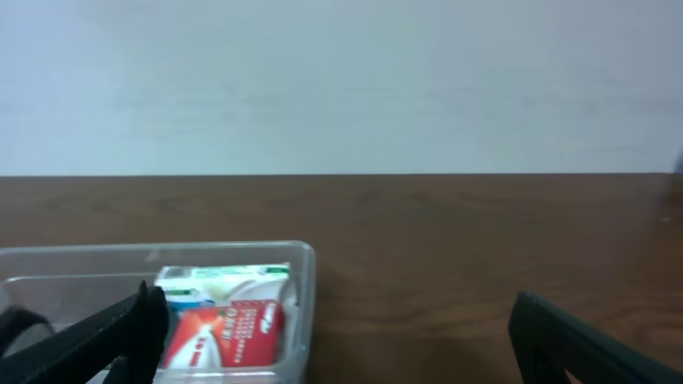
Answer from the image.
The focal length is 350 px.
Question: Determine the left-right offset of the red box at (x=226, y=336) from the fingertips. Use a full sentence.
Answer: To line the gripper up with the red box at (x=226, y=336), it needs to move 8.6 centimeters to the left.

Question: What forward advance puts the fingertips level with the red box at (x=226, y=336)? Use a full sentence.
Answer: Projected onto the approach axis, the distance from the fingertips to the red box at (x=226, y=336) comes to 12.2 centimeters.

